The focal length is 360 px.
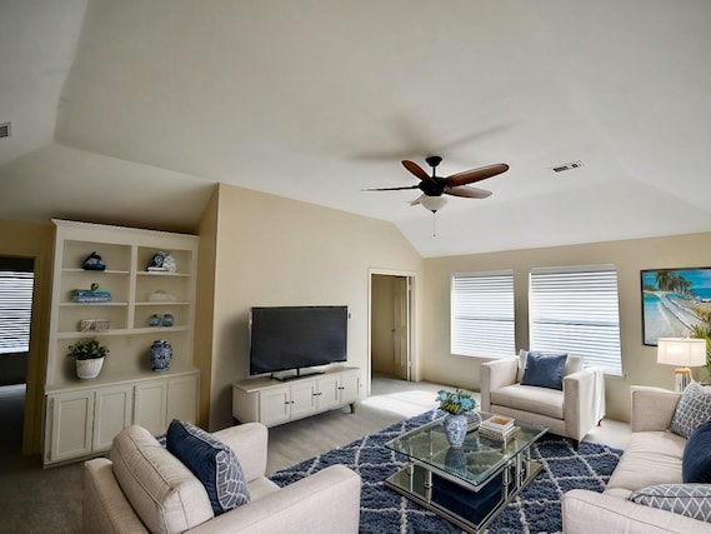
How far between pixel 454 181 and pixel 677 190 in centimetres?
234

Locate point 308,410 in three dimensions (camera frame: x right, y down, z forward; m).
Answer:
(-0.55, 1.69, 4.22)

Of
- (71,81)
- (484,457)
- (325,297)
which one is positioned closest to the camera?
(71,81)

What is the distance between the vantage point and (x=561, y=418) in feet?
11.6

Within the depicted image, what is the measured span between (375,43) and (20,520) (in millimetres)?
3838

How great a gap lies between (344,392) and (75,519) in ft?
8.92

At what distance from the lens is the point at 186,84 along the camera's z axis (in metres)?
2.23

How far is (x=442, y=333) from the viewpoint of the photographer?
6.25 meters

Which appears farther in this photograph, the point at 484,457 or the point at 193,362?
the point at 193,362

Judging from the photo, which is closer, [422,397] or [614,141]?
[614,141]

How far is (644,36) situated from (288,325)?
3856mm

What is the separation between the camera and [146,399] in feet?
12.4

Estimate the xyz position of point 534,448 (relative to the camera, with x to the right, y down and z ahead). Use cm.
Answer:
(179, 180, 347)

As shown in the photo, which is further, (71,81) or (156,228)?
(156,228)

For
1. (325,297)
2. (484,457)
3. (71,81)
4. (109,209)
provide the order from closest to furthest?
(71,81) < (484,457) < (109,209) < (325,297)

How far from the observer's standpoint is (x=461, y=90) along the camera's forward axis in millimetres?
2173

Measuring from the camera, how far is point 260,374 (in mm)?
4072

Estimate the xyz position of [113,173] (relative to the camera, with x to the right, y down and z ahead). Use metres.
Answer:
(-2.35, -0.91, 3.59)

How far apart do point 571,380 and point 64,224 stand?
5293 mm

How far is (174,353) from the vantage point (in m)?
4.40

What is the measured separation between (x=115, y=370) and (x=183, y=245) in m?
1.55

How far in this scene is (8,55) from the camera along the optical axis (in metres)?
1.76

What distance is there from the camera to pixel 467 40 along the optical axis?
5.74 ft
